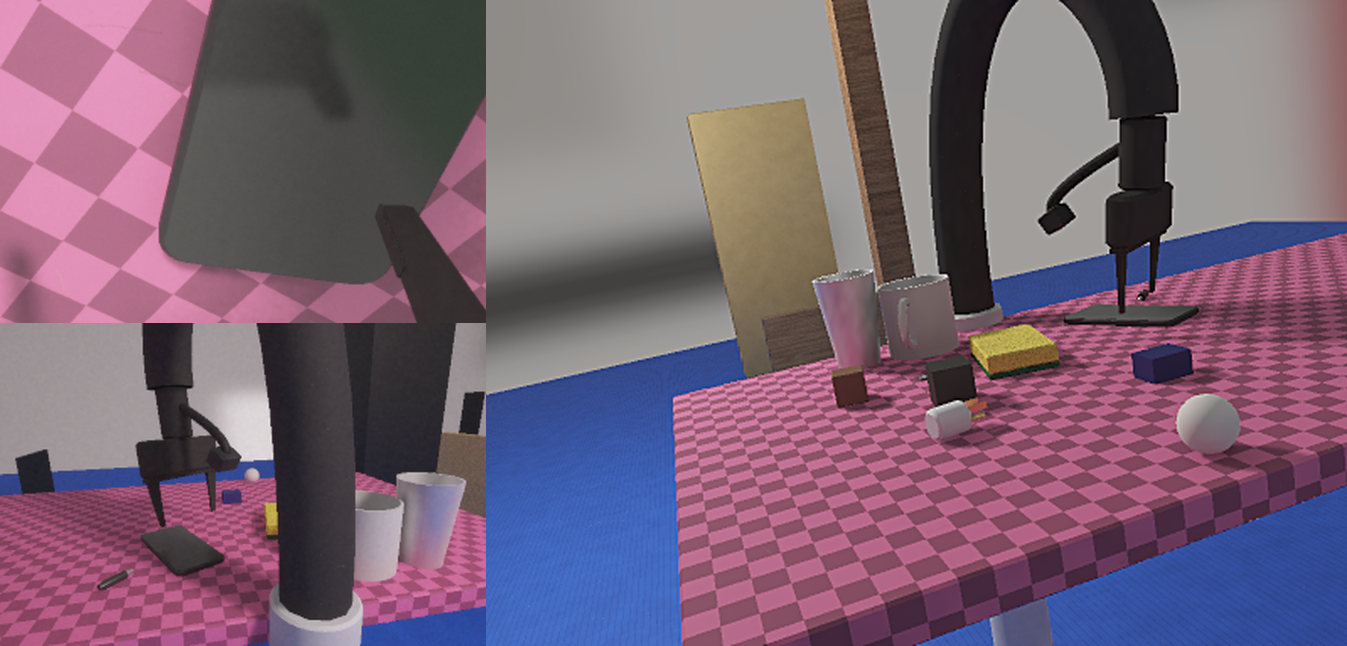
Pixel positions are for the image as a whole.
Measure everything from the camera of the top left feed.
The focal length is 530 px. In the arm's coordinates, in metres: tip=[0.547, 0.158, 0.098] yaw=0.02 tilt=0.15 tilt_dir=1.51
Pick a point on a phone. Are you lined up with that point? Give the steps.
Phone: at (373, 3)
Spot straight below the gripper: (175, 139)
Offset right in the picture: about 0.045 m
Offset up in the picture: about 0.041 m
Picture right, in the arm's axes = (cos(yaw), sin(yaw)) = (cos(0.02), sin(0.02)) = (1.000, 0.020)
Picture up, in the arm's axes = (-sin(yaw), cos(yaw)) = (-0.020, 1.000)
Move = offset right * picture right + offset up * picture up = 0.045 * (1.000, 0.020) + 0.041 * (-0.020, 1.000) = (0.044, 0.042) m
Goal = tip + move = (0.547, 0.158) + (0.044, 0.042) = (0.591, 0.200) m
Distance to move = sqrt(0.044^2 + 0.042^2) = 0.061 m
Lined up (within 0.02 m)? 0.061 >= 0.02, so no
